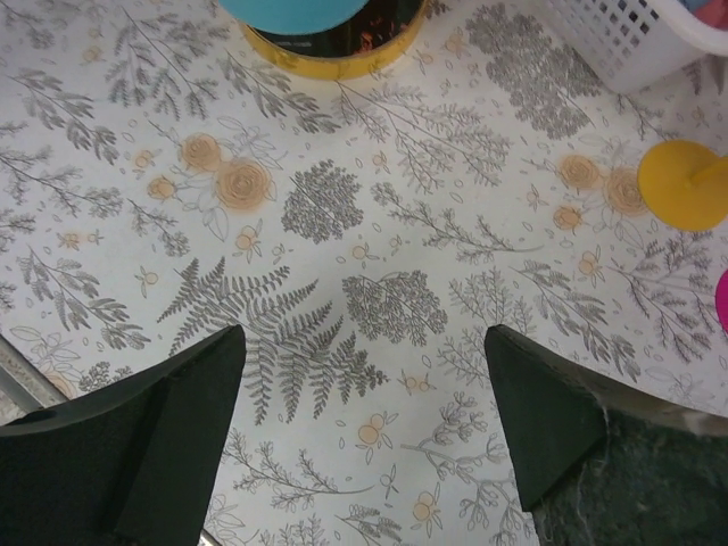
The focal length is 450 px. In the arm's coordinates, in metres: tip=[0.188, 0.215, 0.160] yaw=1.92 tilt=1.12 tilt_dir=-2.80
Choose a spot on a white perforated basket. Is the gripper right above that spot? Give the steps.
White perforated basket: pixel (633, 42)
Going straight down, the gripper lands at: (361, 361)
Error right in the image: about 0.175 m
Error up in the image: about 0.203 m
Image right, in the arm's axes = (cos(yaw), sin(yaw)) = (cos(1.92), sin(1.92)) = (-0.342, 0.940)
Image up, in the arm's axes = (-sin(yaw), cos(yaw)) = (-0.940, -0.342)
Move = error right * image right + error up * image up = 0.175 * (-0.342, 0.940) + 0.203 * (-0.940, -0.342) = (-0.251, 0.095) m
Target = tip + move = (0.188, 0.215) + (-0.251, 0.095) = (-0.063, 0.310) m
Distance to move = sqrt((-0.251)^2 + 0.095^2) = 0.268 m
Lined up (within 0.02 m)? 0.268 >= 0.02, so no
